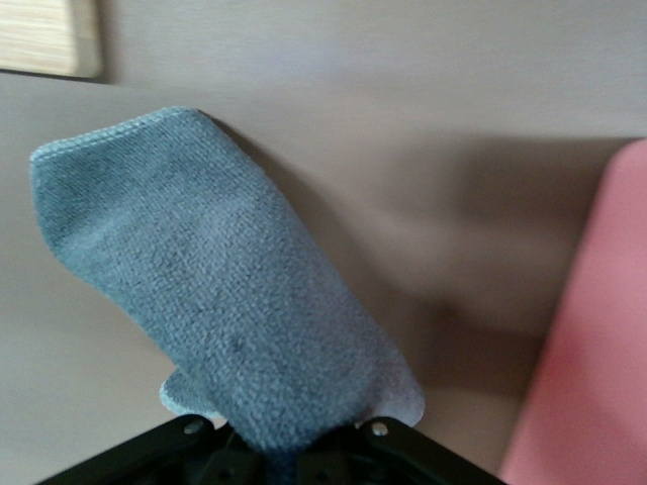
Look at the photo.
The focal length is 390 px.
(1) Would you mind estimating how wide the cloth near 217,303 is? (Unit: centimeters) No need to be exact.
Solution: Approximately 6 centimeters.
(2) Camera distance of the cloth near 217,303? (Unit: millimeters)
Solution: It's 118 millimeters away.
